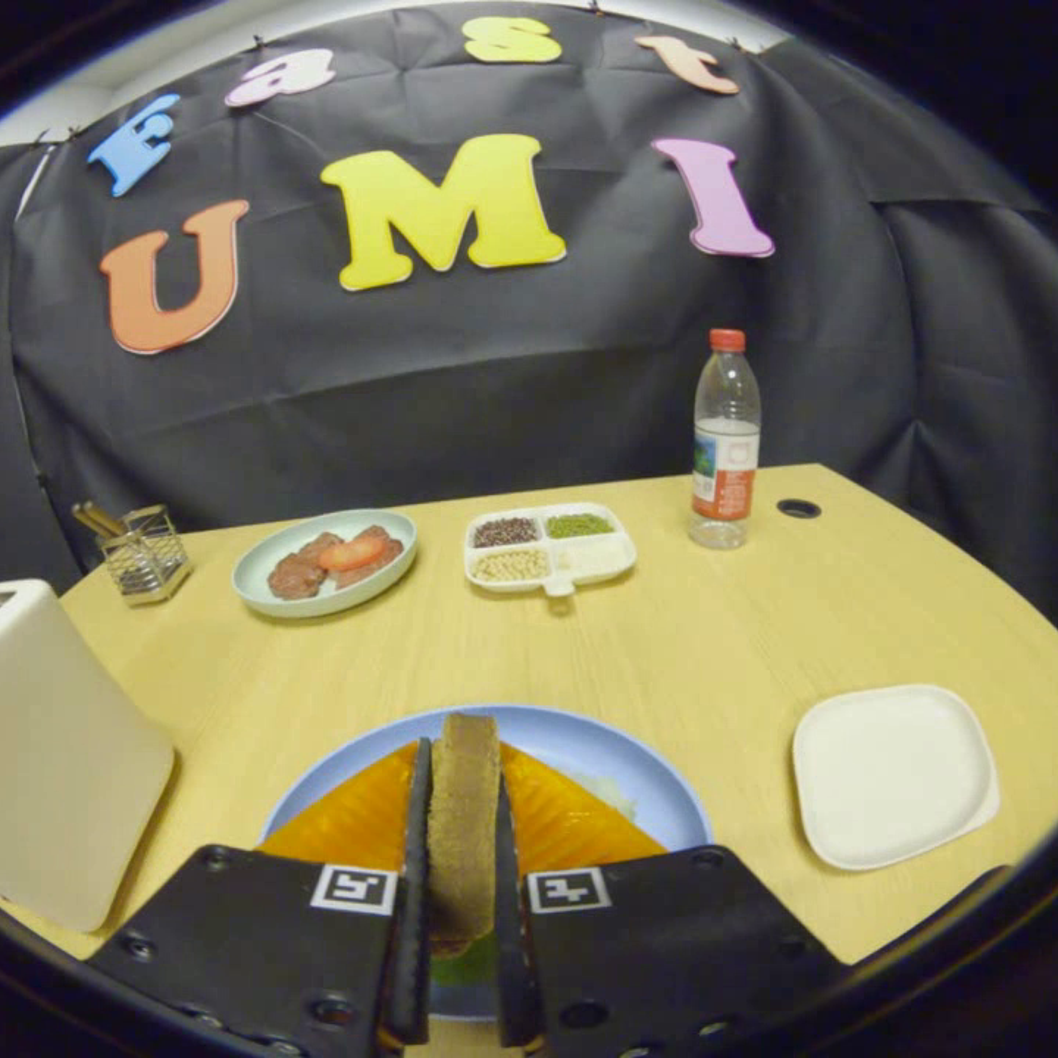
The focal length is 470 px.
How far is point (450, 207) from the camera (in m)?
0.55
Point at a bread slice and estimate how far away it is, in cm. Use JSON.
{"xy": [447, 835], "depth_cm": 8.8}
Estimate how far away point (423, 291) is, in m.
0.61
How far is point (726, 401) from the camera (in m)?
0.36
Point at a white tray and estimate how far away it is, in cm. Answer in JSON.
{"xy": [585, 560], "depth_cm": 41.9}
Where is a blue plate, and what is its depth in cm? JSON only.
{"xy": [591, 751], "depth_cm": 21.9}
